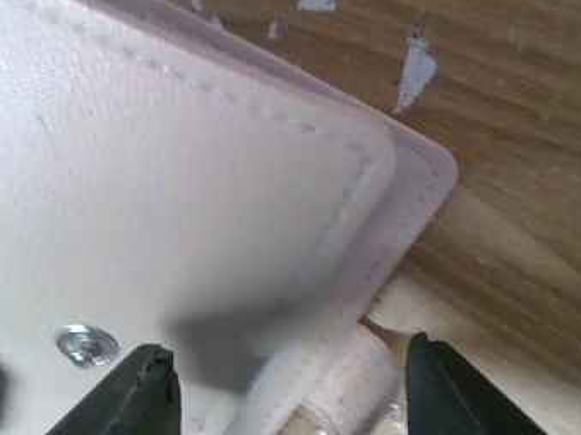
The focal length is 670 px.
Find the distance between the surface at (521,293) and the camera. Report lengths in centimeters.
12.1 centimeters
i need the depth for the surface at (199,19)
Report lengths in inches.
5.4 inches
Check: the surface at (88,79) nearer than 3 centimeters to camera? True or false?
false
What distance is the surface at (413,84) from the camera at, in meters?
0.123 meters
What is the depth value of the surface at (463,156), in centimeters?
12.1 centimeters
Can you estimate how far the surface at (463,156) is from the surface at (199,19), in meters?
0.061 meters
